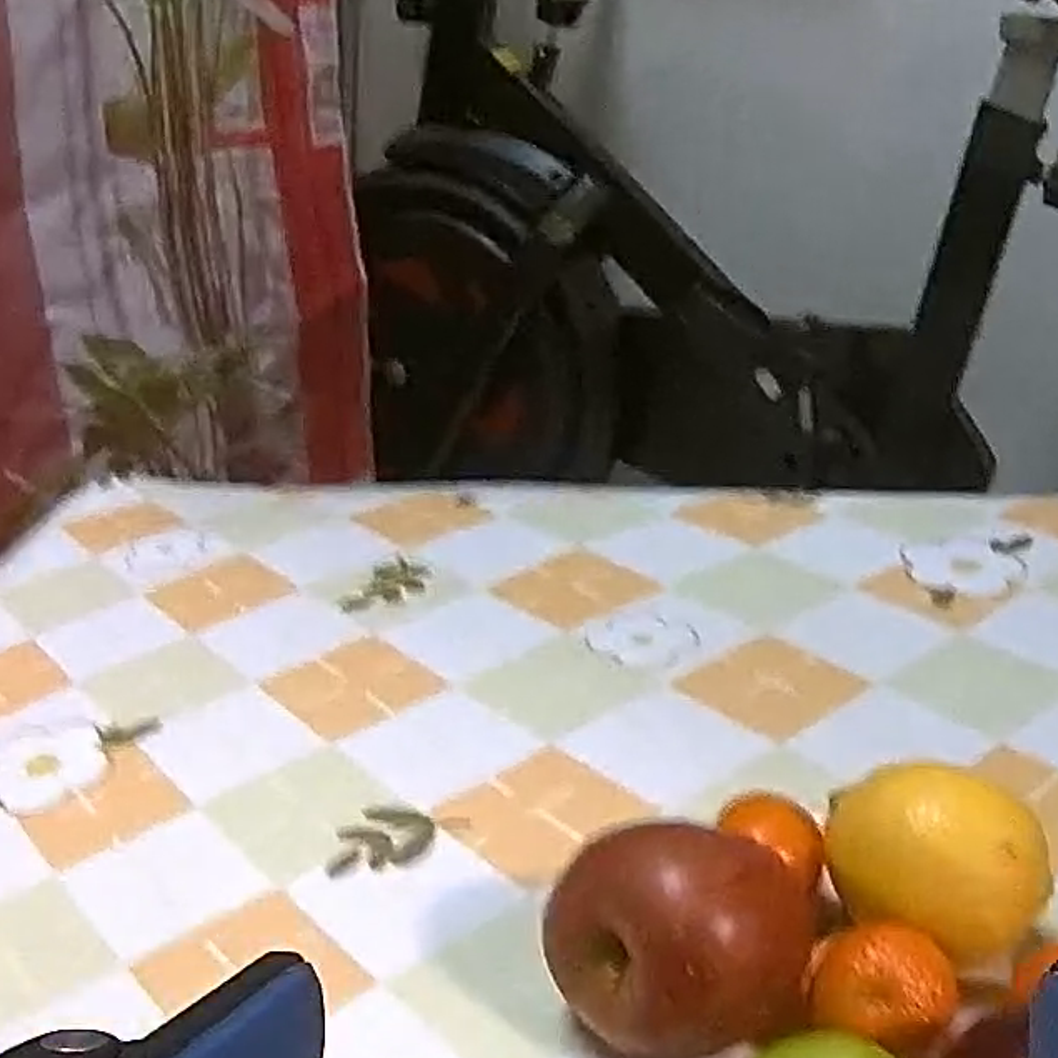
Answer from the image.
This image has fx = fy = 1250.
**To carry something from the yellow lemon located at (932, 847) over to the red apple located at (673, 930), which direction in the camera image does the arm travel, left or right?**
Left.

**To make the red apple's bounding box enclose the yellow lemon as well, do you extend it on the right or left side?**
Right.

